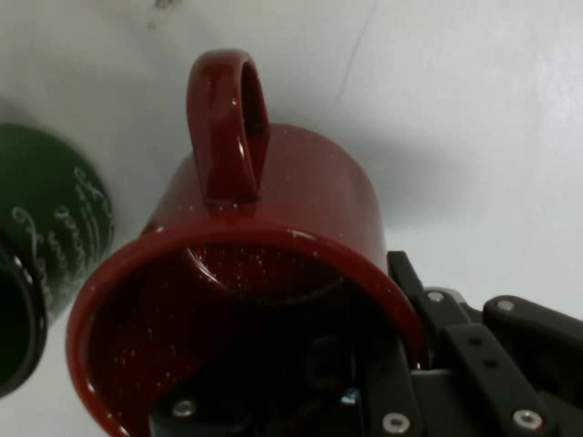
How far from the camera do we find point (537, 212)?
23.9 cm

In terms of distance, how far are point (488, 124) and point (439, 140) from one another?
0.79 inches

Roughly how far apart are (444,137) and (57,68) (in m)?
0.163

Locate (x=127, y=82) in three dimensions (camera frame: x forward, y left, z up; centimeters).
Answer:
(23.2, 6.9, 5.7)

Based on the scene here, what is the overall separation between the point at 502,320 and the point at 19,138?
0.610 feet

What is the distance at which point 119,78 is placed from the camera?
23.2cm

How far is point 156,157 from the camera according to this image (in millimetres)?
243

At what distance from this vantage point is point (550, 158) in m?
0.229

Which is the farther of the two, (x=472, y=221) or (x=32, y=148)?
(x=472, y=221)

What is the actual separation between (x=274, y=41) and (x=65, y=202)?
0.337ft

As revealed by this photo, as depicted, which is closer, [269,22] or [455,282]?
[269,22]

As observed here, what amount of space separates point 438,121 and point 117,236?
152mm

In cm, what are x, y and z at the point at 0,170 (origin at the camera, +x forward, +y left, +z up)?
(19.3, 10.1, 1.6)

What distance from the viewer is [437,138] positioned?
0.231 meters

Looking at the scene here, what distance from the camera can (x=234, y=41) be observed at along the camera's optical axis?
0.221 m

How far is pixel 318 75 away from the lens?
22.7 cm

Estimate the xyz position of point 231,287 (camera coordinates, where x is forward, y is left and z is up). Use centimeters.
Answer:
(21.6, 2.4, -2.7)

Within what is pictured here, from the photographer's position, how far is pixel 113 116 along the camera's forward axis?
0.778 ft

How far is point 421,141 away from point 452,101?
2.0 centimetres

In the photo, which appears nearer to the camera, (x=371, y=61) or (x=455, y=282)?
(x=371, y=61)

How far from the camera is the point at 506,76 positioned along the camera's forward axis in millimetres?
219
